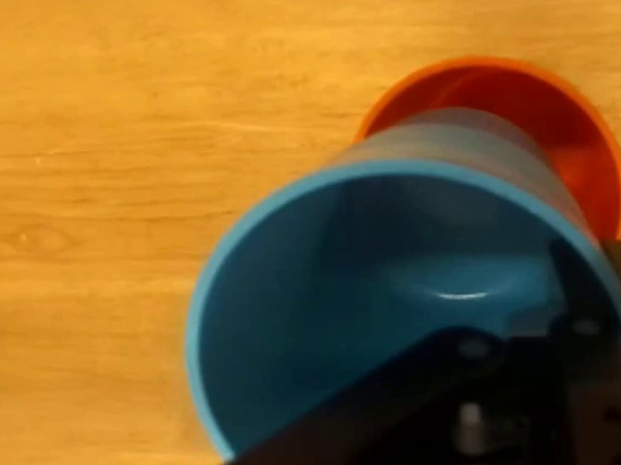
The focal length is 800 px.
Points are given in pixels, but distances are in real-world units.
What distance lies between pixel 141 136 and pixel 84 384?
0.410ft

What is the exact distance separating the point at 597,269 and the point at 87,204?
272mm

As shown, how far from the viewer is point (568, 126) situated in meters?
0.272

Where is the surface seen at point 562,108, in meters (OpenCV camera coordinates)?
(0.088, -0.044, 0.270)

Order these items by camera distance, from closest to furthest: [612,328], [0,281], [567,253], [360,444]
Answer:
[360,444] → [612,328] → [567,253] → [0,281]

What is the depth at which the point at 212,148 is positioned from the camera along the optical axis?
1.090 ft

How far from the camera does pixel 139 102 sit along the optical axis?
0.337 m

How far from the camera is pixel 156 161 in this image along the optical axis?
0.343 meters

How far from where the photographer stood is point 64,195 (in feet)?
1.192

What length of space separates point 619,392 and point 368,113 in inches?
8.43

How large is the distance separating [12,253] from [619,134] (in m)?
0.267

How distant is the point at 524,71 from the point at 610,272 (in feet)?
0.509

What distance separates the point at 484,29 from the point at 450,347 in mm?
190

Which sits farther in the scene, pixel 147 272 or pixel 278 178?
pixel 147 272

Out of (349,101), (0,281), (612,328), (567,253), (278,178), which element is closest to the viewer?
(612,328)

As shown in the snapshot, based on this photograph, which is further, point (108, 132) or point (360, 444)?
point (108, 132)

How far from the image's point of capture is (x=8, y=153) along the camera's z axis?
367 mm

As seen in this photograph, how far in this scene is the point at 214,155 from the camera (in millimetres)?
333

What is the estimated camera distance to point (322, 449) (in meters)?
0.099

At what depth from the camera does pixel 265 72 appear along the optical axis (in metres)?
0.314

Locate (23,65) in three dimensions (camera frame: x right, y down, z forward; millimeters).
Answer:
(-114, -68, 350)

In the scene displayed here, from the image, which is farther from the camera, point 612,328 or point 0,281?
point 0,281

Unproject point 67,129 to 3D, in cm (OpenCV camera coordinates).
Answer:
(-9.8, -4.3, 35.2)
